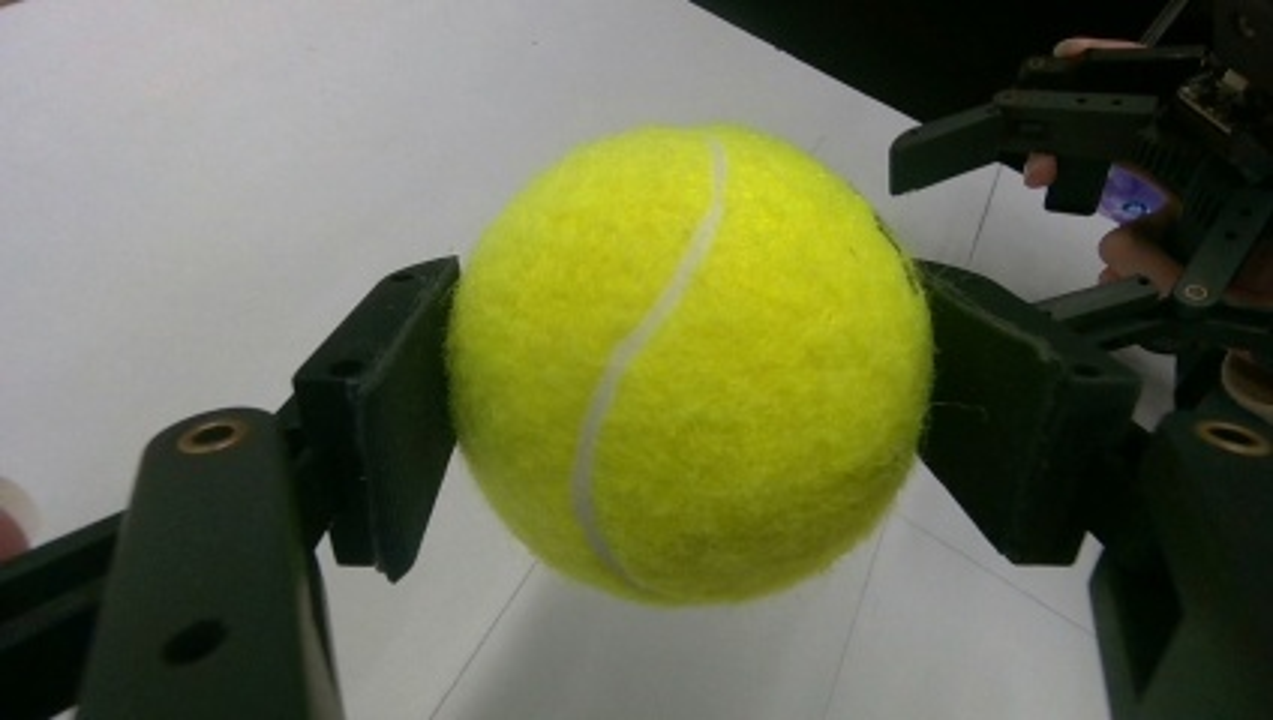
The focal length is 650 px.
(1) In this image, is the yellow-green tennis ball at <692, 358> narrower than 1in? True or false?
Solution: false
